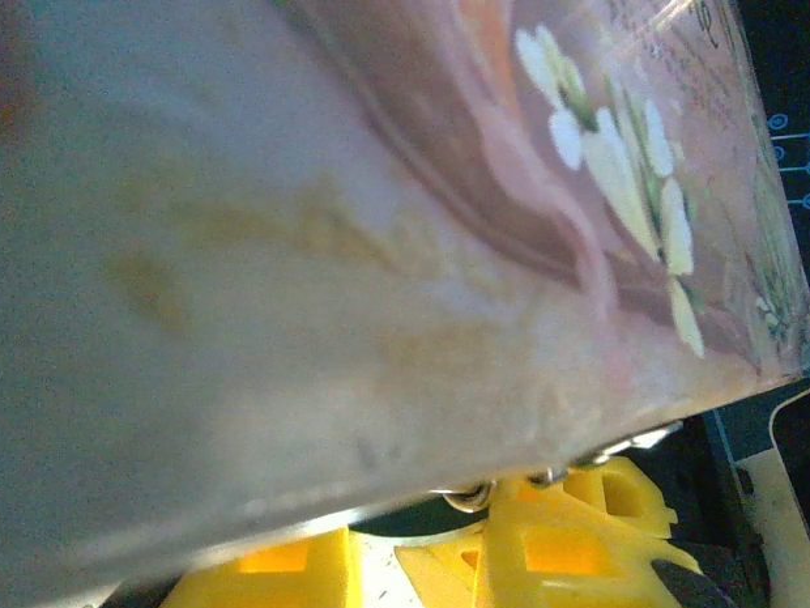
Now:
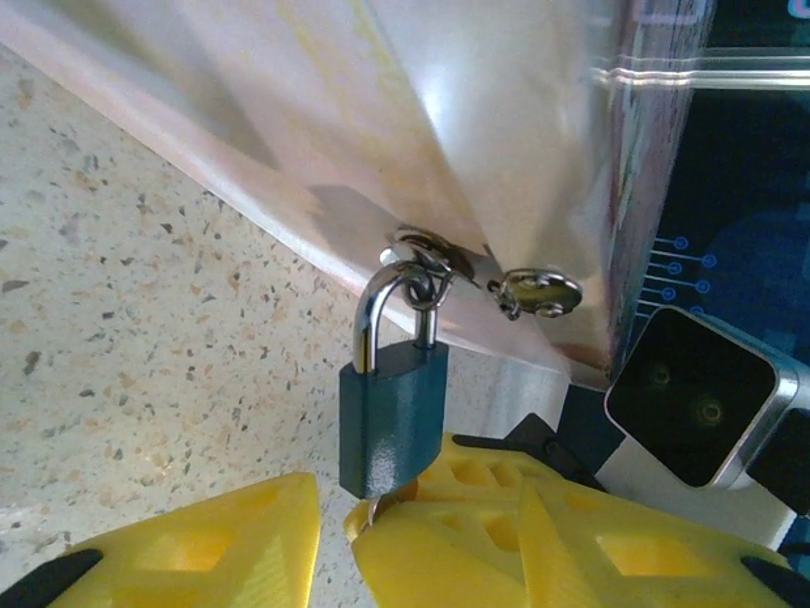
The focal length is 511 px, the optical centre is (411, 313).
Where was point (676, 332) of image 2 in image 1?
moved
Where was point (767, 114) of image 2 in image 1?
out of view
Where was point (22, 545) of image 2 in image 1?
out of view
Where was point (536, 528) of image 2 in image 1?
on the gripper
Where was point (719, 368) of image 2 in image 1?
moved
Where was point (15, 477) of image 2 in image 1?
out of view
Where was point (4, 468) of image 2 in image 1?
out of view
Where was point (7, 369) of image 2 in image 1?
out of view
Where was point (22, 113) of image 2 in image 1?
out of view
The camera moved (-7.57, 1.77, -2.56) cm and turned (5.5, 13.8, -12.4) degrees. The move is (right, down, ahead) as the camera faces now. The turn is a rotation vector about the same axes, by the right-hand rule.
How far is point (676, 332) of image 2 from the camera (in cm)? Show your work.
Match in image 1: it moved, so can't triangulate
Depth ≈ 15.2 cm
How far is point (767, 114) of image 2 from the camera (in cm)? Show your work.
Match in image 1: out of view, so can't triangulate
Depth ≈ 69.6 cm
